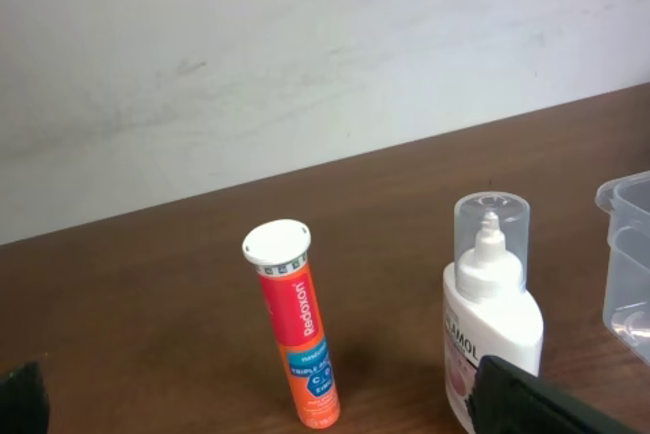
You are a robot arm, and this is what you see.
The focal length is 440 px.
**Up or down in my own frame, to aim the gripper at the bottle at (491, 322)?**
down

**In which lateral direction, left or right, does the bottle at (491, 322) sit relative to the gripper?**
right

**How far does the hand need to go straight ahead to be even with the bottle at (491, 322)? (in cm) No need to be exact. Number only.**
9

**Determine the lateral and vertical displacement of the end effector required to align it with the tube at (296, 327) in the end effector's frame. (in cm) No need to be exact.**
right by 2, down by 8

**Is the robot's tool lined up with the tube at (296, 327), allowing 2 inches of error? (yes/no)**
No

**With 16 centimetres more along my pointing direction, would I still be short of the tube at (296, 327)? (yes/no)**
No

